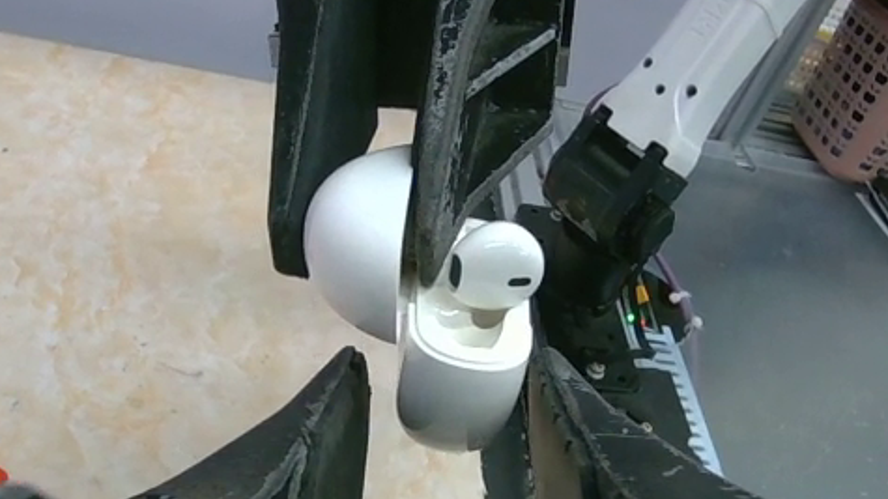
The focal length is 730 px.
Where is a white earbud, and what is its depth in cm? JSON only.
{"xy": [496, 262], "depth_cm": 11.9}
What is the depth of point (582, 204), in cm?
48.6
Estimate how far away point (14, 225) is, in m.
0.497
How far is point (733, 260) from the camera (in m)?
0.676
